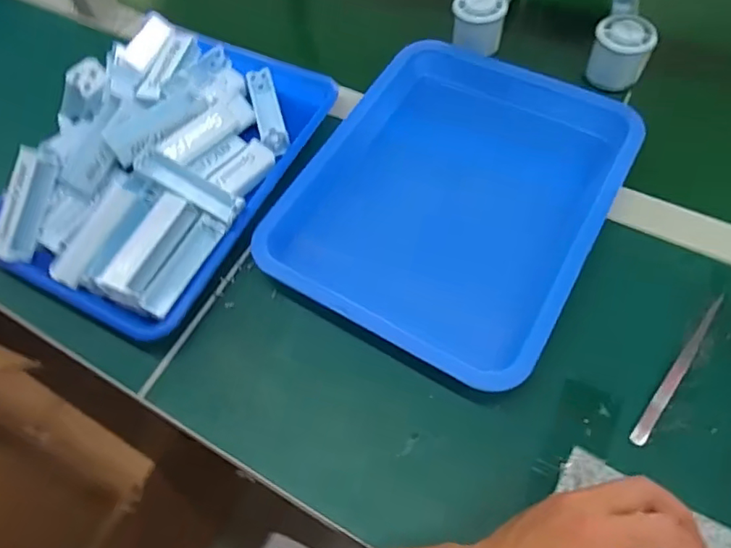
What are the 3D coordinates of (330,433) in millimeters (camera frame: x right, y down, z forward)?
(-29, 128, 453)

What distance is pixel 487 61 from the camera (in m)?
0.60

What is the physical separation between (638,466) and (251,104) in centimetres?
48.0

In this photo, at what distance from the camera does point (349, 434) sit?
45.1 cm

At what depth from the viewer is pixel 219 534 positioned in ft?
2.19

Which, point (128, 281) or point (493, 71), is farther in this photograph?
point (493, 71)

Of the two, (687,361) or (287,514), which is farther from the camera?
(287,514)

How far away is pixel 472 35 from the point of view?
2.064 ft

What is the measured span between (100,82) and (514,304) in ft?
1.59

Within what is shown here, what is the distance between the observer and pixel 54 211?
524mm

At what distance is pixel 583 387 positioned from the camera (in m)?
0.46

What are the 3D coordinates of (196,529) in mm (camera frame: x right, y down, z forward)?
(-204, 307, 679)

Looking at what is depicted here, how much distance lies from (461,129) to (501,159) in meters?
0.06

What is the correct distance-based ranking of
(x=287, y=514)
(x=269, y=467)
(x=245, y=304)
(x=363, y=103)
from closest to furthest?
(x=269, y=467) < (x=245, y=304) < (x=363, y=103) < (x=287, y=514)

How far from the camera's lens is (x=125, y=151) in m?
0.51

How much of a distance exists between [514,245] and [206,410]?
14.76 inches

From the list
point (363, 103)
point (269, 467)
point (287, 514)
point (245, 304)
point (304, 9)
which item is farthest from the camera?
point (304, 9)

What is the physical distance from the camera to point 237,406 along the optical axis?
46.5 cm

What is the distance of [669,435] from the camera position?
0.44 m

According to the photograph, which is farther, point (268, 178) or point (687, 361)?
point (268, 178)

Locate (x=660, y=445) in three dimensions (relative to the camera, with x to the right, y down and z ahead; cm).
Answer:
(22.1, 12.8, 43.4)

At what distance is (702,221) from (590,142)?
0.14 meters
